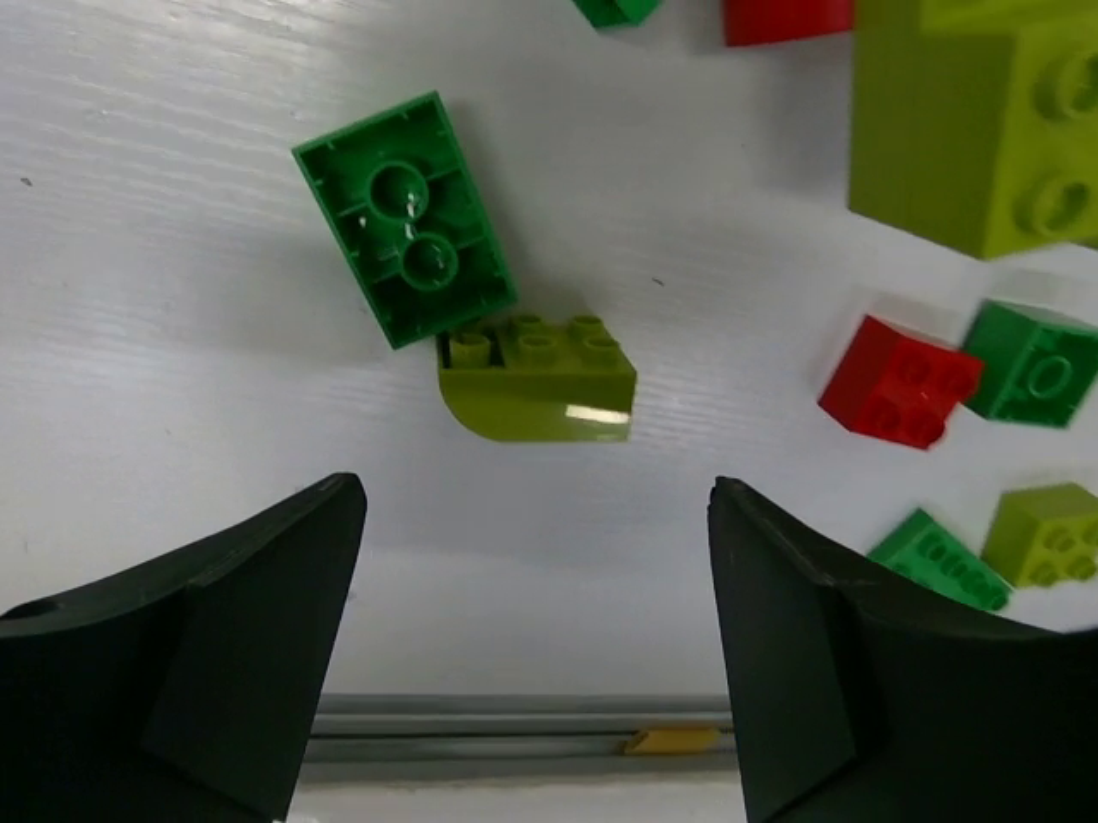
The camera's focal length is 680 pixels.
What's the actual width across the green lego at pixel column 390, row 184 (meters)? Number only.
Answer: 0.031
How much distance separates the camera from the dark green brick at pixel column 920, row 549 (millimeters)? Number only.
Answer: 244
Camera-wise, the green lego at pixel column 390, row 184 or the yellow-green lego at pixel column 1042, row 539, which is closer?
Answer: green lego
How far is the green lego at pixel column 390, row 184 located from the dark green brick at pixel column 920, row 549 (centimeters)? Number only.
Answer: 22.0
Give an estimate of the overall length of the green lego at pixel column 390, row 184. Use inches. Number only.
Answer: 1.8
